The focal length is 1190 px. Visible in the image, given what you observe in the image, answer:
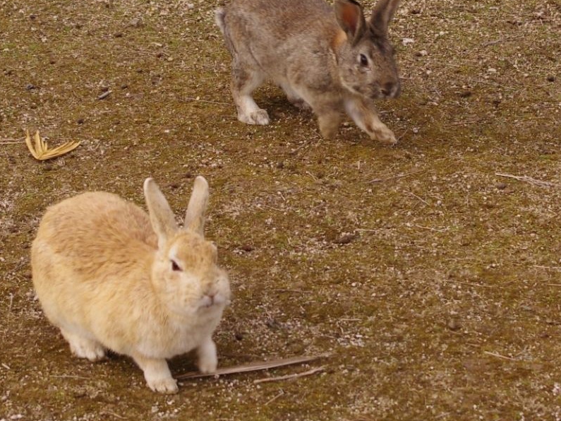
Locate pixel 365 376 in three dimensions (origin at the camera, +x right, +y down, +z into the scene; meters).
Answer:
(0.36, 0.71, 5.07)

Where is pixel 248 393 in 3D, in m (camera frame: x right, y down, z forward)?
(-0.13, 0.76, 4.99)

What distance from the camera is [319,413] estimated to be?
4.85m

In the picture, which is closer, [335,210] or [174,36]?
[335,210]

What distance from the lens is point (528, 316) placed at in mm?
5507

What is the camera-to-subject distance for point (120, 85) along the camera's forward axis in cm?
803

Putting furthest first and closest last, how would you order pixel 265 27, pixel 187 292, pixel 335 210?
pixel 265 27 → pixel 335 210 → pixel 187 292

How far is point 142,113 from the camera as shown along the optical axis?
7679 millimetres

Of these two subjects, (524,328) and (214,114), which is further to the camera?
(214,114)

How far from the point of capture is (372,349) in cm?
527

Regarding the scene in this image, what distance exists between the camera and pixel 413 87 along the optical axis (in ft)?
26.5

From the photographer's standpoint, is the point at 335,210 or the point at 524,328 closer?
the point at 524,328

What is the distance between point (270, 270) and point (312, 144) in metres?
1.75

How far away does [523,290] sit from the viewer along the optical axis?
18.8 feet

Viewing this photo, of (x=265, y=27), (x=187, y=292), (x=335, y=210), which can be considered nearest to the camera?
(x=187, y=292)

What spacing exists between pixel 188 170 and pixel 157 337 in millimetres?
2292

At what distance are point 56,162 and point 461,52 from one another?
3.03 metres

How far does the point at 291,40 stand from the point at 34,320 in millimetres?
2841

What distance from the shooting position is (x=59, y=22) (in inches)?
348

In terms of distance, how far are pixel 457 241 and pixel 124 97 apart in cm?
274

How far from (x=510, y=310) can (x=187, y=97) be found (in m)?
3.18

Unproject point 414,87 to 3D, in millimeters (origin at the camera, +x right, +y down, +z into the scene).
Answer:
(914, -840, 8069)

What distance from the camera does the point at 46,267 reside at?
5172mm
